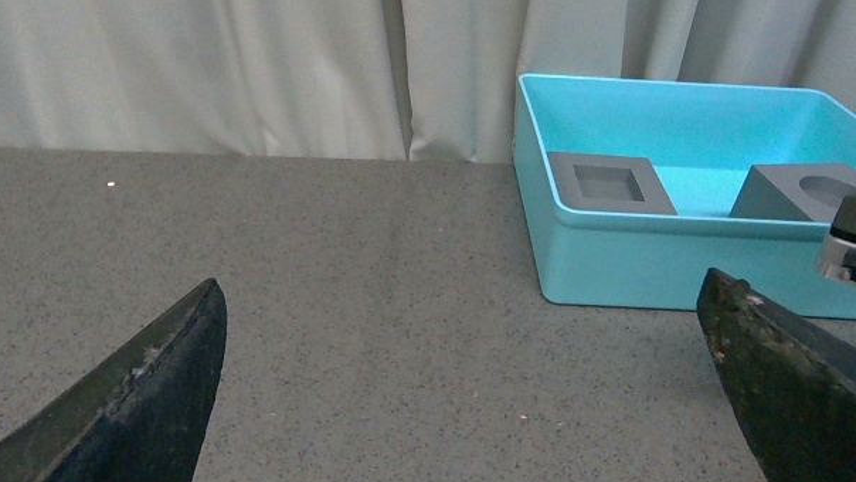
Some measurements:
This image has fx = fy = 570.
required lateral move for the blue box seen at column 595, row 258 = Right.
gripper approach offset of the blue box seen at column 595, row 258 = 26.3 centimeters.
